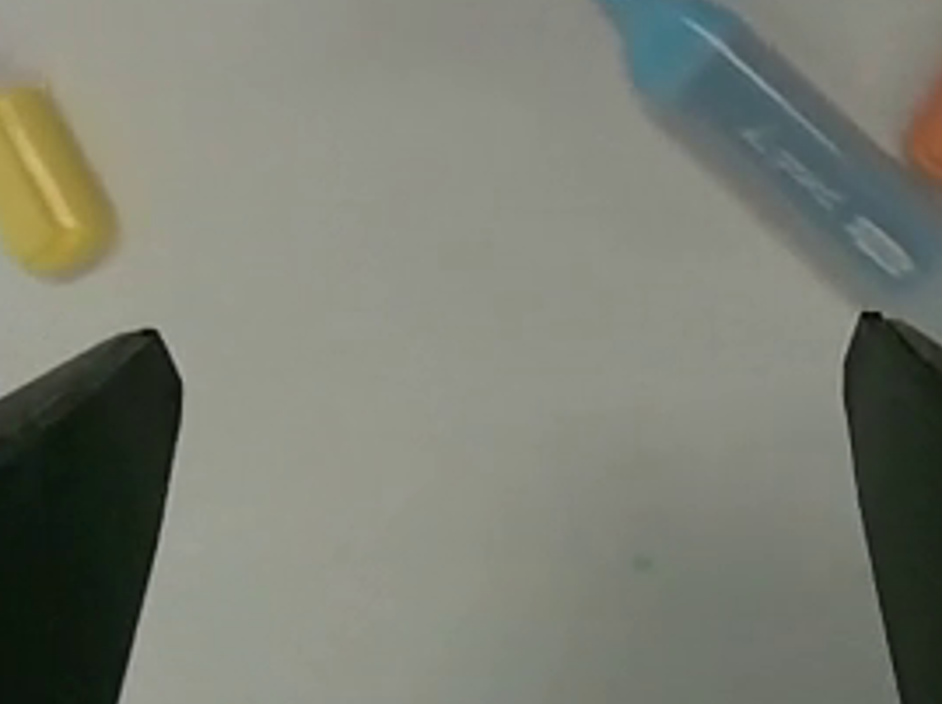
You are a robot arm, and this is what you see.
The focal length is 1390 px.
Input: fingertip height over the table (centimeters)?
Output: The tips are 12.4 cm up.
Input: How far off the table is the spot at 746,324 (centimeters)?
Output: It's 0.0 cm up.
